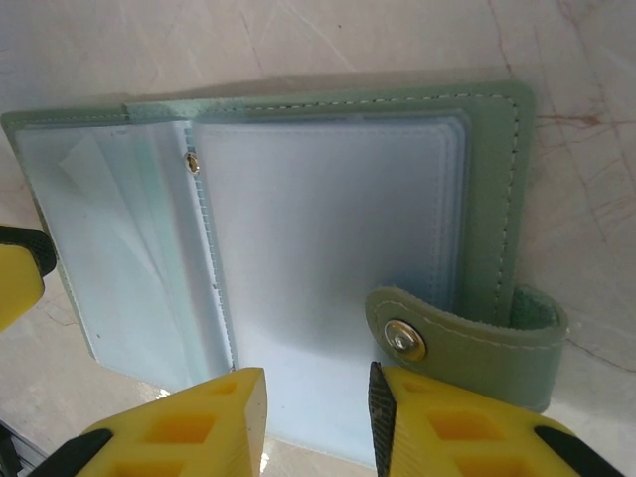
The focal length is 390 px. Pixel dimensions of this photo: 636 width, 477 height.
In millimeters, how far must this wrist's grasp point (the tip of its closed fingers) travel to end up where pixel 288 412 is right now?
29

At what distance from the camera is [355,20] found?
76 mm

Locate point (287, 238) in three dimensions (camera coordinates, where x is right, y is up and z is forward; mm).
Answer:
(-6, 0, 90)

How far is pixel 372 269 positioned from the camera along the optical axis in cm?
8.6

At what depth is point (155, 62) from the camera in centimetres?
10.1

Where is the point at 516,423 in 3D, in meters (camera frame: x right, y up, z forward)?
(0.033, -0.030, 0.063)

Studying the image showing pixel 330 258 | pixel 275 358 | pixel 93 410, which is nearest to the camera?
pixel 330 258

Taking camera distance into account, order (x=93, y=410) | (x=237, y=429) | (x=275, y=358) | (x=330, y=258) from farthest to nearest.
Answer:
1. (x=93, y=410)
2. (x=275, y=358)
3. (x=330, y=258)
4. (x=237, y=429)

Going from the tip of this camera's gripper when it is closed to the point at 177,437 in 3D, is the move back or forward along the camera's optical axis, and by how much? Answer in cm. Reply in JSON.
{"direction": "back", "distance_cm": 2.3}

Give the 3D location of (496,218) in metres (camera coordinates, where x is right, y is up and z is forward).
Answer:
(0.035, 0.004, 0.075)

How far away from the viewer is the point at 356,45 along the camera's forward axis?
78 mm

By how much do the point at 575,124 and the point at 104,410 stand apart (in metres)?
0.234

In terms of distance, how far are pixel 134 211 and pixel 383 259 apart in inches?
2.93

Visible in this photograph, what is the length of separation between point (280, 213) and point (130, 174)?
4.9cm

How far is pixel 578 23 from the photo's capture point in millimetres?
62

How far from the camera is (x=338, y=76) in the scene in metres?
0.082

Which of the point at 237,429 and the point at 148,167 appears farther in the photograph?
the point at 148,167

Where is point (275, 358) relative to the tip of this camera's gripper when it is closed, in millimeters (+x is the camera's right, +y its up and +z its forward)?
(-12, 2, 18)

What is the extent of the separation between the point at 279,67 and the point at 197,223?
47 millimetres

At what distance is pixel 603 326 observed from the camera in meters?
0.079

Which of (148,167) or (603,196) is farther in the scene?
(148,167)

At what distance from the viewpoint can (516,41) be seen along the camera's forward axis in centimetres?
6.7

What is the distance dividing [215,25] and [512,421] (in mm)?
100

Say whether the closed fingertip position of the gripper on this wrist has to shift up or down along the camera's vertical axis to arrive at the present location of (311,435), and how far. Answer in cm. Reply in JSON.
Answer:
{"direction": "down", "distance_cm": 2.4}

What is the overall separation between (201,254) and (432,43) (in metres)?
0.079

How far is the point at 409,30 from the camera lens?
0.073 m
